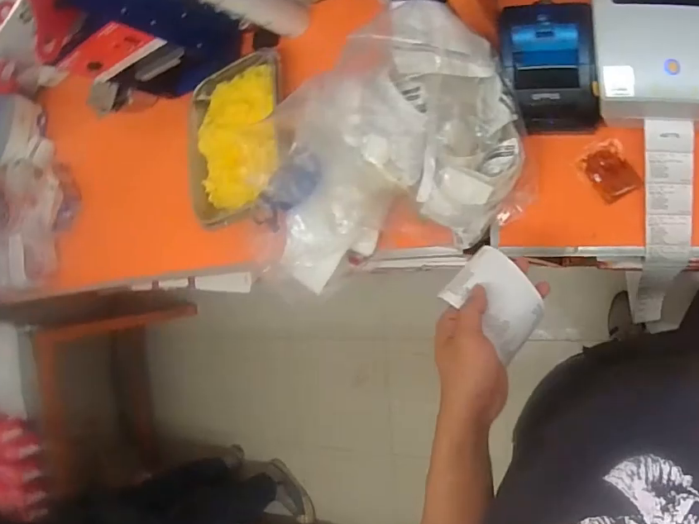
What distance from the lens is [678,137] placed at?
1.687 feet

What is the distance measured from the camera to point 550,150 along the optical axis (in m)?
0.658

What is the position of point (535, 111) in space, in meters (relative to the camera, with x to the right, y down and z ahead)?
(0.238, -0.211, 0.637)

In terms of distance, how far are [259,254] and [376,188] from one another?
0.768ft

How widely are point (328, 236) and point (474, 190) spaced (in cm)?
22.1

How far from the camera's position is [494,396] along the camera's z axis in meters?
0.455

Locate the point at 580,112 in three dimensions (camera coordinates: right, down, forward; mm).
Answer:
(292, -209, 609)

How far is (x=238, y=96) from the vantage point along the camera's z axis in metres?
0.912

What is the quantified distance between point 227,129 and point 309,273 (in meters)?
0.381

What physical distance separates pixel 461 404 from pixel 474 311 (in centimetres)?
9.0

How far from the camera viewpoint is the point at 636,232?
0.605 m

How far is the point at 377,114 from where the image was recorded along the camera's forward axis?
2.130 ft

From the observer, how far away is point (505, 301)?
49.8cm

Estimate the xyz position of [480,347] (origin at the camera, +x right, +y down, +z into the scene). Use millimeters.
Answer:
(120, 78, 450)

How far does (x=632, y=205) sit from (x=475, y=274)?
28.0 centimetres

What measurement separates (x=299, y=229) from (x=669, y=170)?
1.646ft

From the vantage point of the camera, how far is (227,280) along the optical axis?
1147 millimetres

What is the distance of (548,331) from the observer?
138.3 cm
